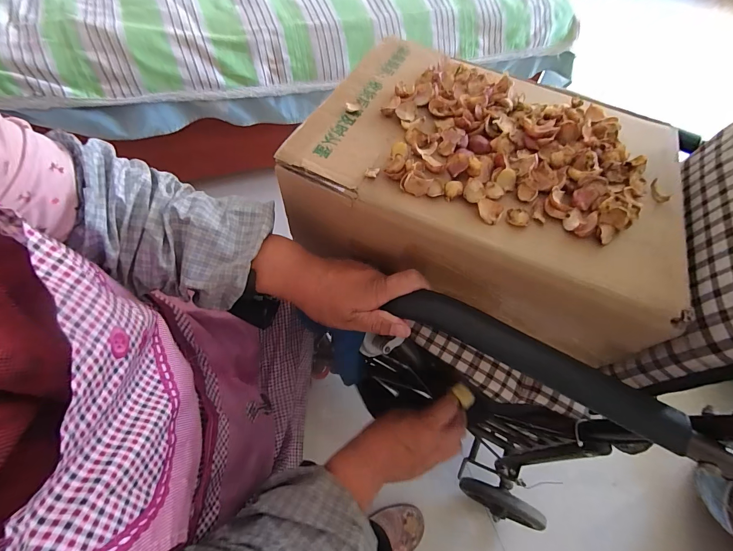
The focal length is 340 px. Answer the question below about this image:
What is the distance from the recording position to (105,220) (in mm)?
264

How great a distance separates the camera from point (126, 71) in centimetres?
70.4

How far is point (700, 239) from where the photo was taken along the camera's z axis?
31.6 cm

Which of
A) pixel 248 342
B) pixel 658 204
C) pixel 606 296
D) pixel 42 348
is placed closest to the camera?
pixel 42 348

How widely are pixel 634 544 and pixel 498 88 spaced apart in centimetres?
99.3

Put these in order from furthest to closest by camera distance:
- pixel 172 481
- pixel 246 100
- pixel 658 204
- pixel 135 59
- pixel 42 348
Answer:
pixel 246 100 → pixel 135 59 → pixel 658 204 → pixel 172 481 → pixel 42 348

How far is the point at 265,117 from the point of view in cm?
89.6

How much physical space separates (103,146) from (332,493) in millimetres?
360

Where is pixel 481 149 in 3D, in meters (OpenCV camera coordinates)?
(0.115, -0.127, 0.342)

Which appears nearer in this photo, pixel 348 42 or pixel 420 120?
pixel 420 120

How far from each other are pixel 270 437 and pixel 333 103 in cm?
40.7

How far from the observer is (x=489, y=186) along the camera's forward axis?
0.315 metres

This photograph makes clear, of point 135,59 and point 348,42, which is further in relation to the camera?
point 348,42

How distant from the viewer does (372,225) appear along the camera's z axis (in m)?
0.328

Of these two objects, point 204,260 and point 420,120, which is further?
point 420,120

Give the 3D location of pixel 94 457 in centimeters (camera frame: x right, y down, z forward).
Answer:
(-14.7, 9.8, 18.4)

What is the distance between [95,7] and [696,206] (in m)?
1.117

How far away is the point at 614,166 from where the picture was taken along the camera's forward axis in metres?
0.330

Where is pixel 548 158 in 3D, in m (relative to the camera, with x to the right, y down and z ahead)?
(0.182, -0.116, 0.340)

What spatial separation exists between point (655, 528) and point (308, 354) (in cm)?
86.7

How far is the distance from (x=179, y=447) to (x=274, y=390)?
274 mm

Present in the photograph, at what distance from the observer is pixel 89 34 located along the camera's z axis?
67.6cm

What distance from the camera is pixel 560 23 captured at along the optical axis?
982mm
